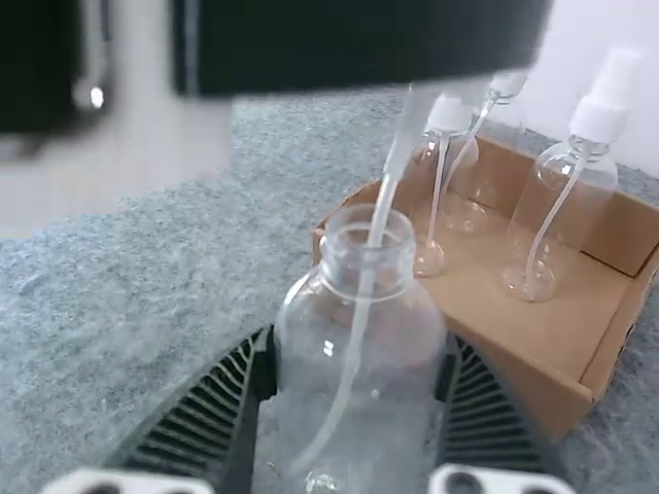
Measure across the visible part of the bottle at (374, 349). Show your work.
Physical span ≈ 4.1 cm
Edge pixels: (277, 349), (443, 349)
Span in pixels = 443 − 277 = 166 px
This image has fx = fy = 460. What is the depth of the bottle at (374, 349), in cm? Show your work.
Depth = focal length × physical span ÷ span in pixels = 460 × 4.1 ÷ 166 = 11.4 cm
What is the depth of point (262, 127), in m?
0.417
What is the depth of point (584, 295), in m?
0.293
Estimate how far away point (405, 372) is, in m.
0.110
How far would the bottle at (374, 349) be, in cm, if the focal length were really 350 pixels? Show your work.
Depth = focal length × physical span ÷ span in pixels = 350 × 4.1 ÷ 166 = 8.6 cm
